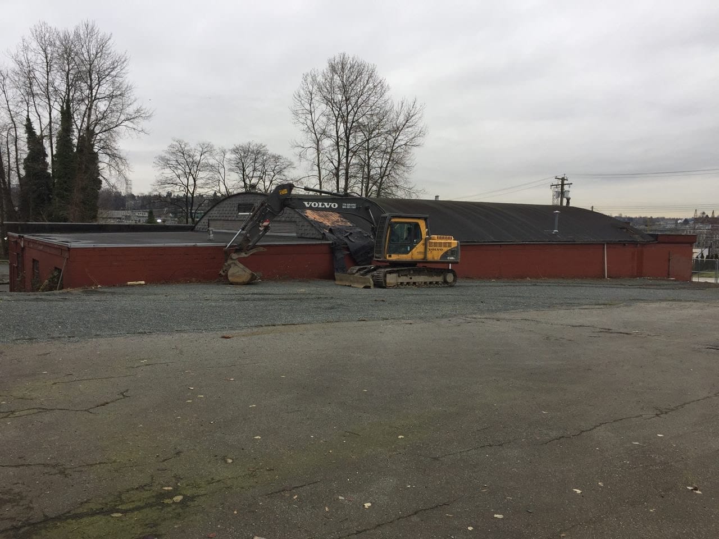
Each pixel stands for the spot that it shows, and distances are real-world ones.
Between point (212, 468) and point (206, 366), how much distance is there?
10.7ft

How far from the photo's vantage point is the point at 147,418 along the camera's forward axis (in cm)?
541

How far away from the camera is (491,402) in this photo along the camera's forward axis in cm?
633

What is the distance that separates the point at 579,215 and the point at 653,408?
35784 mm

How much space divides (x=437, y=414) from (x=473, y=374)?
1895 mm

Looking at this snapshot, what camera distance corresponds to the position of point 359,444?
16.4 ft

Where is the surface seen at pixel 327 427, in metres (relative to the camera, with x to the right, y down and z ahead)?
(-0.32, 1.58, 5.39)

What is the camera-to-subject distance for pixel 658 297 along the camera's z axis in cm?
2019

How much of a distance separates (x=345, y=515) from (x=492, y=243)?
27.2 meters

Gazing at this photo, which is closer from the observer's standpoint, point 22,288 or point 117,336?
point 117,336

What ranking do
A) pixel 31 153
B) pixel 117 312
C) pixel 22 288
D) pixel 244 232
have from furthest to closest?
pixel 31 153, pixel 22 288, pixel 244 232, pixel 117 312

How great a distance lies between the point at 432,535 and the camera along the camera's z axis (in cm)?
349

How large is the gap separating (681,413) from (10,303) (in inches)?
512

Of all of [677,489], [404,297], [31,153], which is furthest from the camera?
[31,153]

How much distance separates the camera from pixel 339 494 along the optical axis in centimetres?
400

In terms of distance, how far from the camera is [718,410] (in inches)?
248

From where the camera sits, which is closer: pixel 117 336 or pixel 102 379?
pixel 102 379

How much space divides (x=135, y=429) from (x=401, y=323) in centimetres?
729

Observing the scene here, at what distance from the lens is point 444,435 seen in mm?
5246

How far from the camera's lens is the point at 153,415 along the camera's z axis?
5496 millimetres

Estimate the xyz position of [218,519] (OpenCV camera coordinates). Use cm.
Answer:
(-95, 168, 362)

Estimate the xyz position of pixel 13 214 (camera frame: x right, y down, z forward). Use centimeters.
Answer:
(-3251, -520, 5066)

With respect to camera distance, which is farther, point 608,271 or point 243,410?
point 608,271
